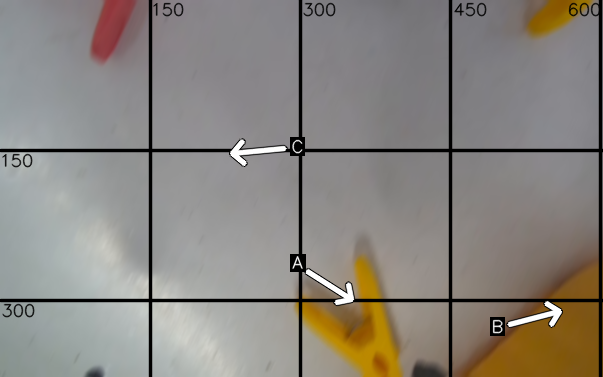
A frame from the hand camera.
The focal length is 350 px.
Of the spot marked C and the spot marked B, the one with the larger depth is the spot marked B.
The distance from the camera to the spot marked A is 0.145 meters.
